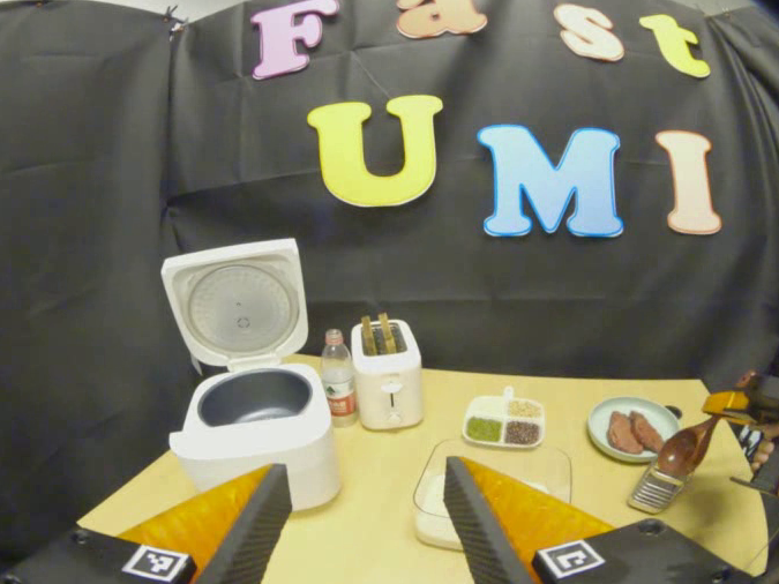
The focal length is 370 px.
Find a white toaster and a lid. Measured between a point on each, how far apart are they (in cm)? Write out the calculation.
White toaster: at (390, 373), depth ~ 67.8 cm
Lid: at (237, 292), depth ~ 65.0 cm
Difference in the image plane ~ 33.2 cm
Depth difference = 67.8 - 65.0 = 2.8 cm
Straight-line distance = sqrt(difference in the image plane**2 + depth difference**2) = sqrt(33.2**2 + 2.8**2) = 33.3 cm
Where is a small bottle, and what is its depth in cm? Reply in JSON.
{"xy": [339, 382], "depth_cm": 72.6}
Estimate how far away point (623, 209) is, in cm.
72.4
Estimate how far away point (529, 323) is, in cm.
91.9
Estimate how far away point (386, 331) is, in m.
0.76
